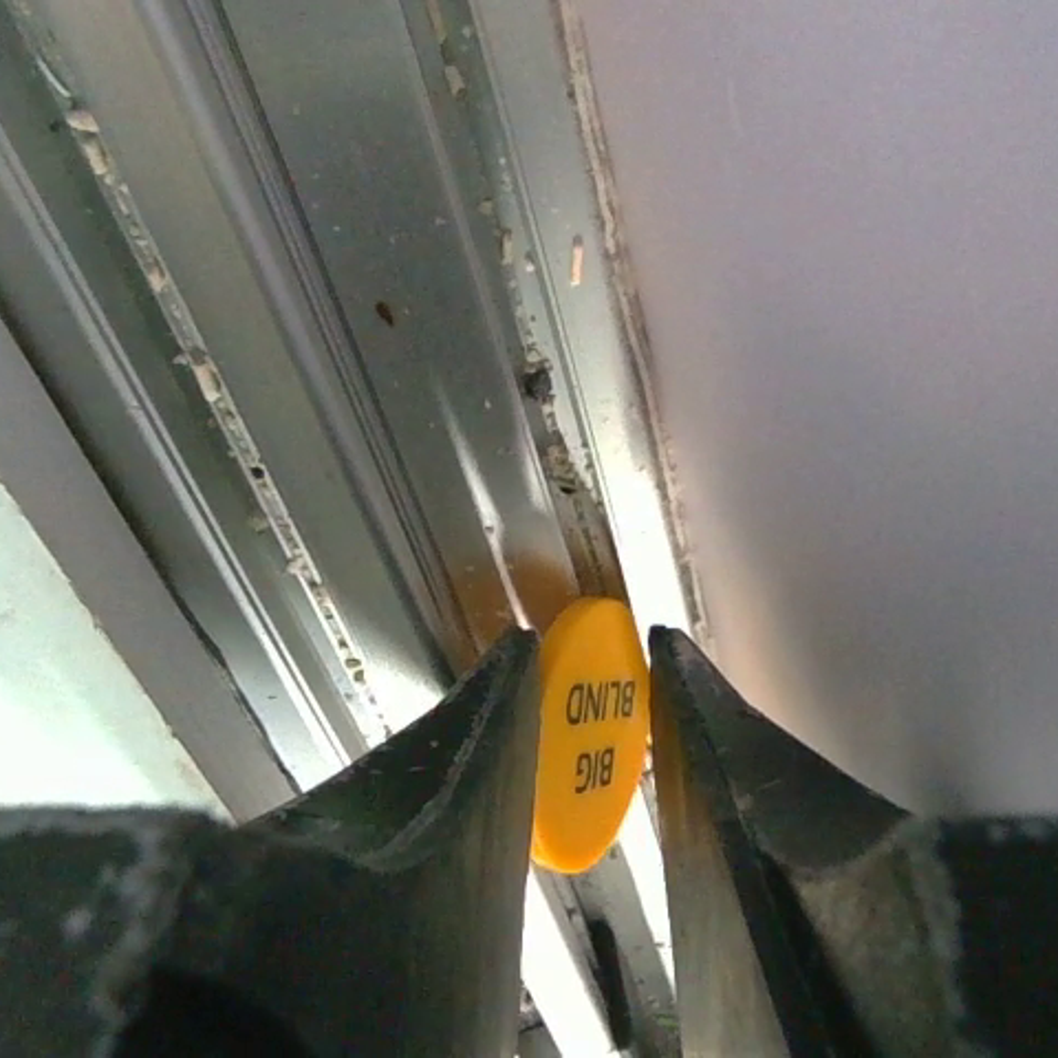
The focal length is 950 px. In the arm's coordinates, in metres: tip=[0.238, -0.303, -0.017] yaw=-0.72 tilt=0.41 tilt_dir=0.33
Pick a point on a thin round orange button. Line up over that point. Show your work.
Thin round orange button: pixel (591, 662)
Going straight down, the gripper lands at: (573, 587)
Error right in the image: about 0.002 m
Error up in the image: about -0.009 m
Image right, in the arm's axes = (cos(yaw), sin(yaw)) = (cos(-0.72), sin(-0.72)) = (0.752, -0.659)
Image up, in the arm's axes = (-sin(yaw), cos(yaw)) = (0.659, 0.752)
Move = error right * image right + error up * image up = 0.002 * (0.752, -0.659) + (-0.009) * (0.659, 0.752) = (-0.004, -0.008) m
Goal = tip + move = (0.238, -0.303) + (-0.004, -0.008) = (0.234, -0.311) m
Length of the move = sqrt((-0.004)^2 + (-0.008)^2) = 0.009 m
Already lined up (within 0.02 m)? 0.009 < 0.02, so yes
